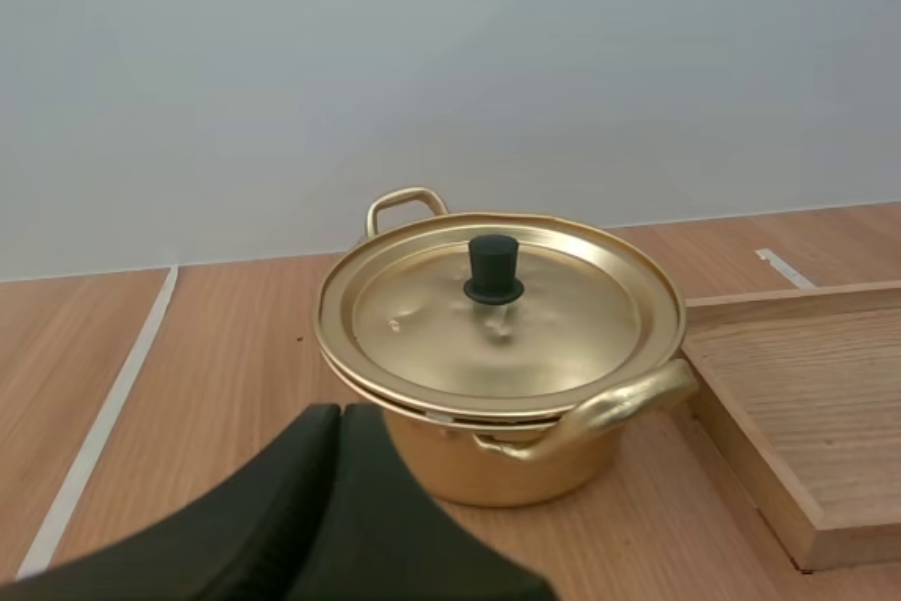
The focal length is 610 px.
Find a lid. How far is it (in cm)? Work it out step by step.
Position in the image: (489, 318)
Opposite edges: (318, 312), (684, 323)
Apparent span = √((684 − 318)² + (323 − 312)²) = 366 px
Physical span ≈ 16.4 cm
Distance from the camera = focal length × physical span / apparent span = 610 × 16.4 / 366 = 27.3 cm
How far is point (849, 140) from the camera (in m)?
0.482
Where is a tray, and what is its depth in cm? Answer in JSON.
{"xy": [798, 367], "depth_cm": 32.8}
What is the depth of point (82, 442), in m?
0.324
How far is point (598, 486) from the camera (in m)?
0.279
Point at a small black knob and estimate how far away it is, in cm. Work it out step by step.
Position in the image: (494, 283)
Opposite edges: (493, 235), (493, 304)
Apparent span = 304 − 235 = 69 px
Physical span ≈ 3.1 cm
Distance from the camera = focal length × physical span / apparent span = 610 × 3.1 / 69 = 27.4 cm
